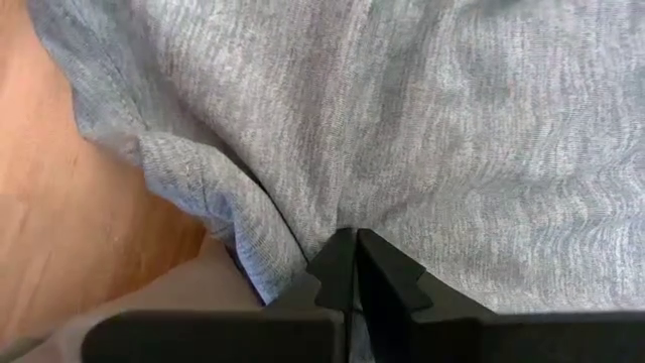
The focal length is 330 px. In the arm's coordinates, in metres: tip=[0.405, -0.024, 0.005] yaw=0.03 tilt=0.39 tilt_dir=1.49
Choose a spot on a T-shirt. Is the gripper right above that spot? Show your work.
T-shirt: at (301, 237)
Where the gripper would land: (353, 239)
Error right in the picture ~ -0.018 m
Error up in the picture ~ 0.002 m
Picture right, in the arm's axes = (cos(yaw), sin(yaw)) = (cos(0.03), sin(0.03)) = (1.000, 0.030)
Picture up, in the arm's axes = (-sin(yaw), cos(yaw)) = (-0.030, 1.000)
Move = error right * picture right + error up * picture up = -0.018 * (1.000, 0.030) + 0.002 * (-0.030, 1.000) = (-0.018, 0.001) m
Goal = tip + move = (0.405, -0.024) + (-0.018, 0.001) = (0.387, -0.023) m
Length of the move = sqrt((-0.018)**2 + 0.001**2) = 0.018 m
Lined up (within 0.02 m)? 0.018 < 0.02, so yes
